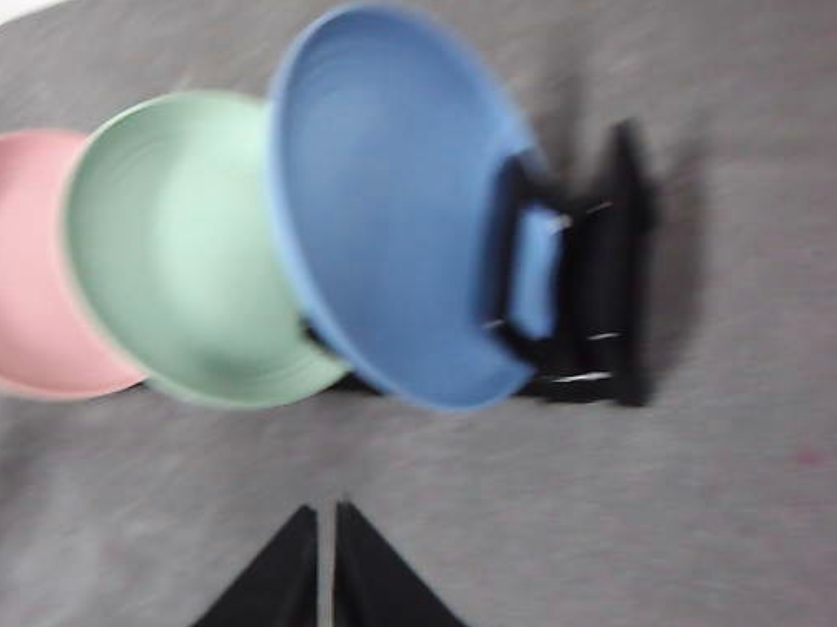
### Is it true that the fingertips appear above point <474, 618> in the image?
Yes.

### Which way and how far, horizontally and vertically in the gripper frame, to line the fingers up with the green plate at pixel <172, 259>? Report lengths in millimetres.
92 millimetres to the left, 38 millimetres down.

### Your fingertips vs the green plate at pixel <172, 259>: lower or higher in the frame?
Lower.

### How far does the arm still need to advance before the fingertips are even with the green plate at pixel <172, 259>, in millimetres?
336 millimetres.

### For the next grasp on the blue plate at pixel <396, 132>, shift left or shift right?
Right.

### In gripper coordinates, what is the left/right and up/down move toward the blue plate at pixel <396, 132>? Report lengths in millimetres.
37 millimetres to the right, 40 millimetres up.

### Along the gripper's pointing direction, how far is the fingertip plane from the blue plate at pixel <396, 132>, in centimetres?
28.5 centimetres.

